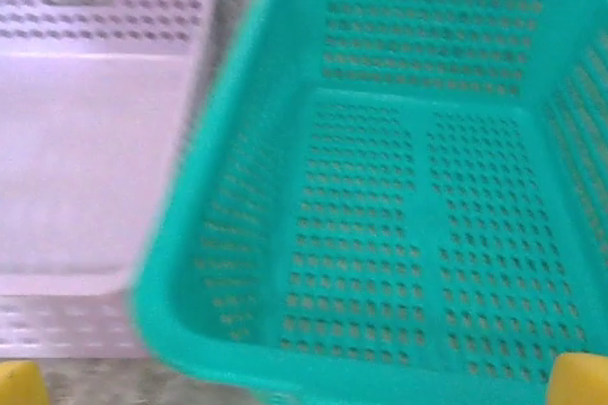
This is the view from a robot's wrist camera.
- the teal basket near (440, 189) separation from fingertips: 11 inches
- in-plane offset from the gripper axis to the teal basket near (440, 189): right 4 inches and down 3 inches
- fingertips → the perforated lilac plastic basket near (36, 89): 17 inches
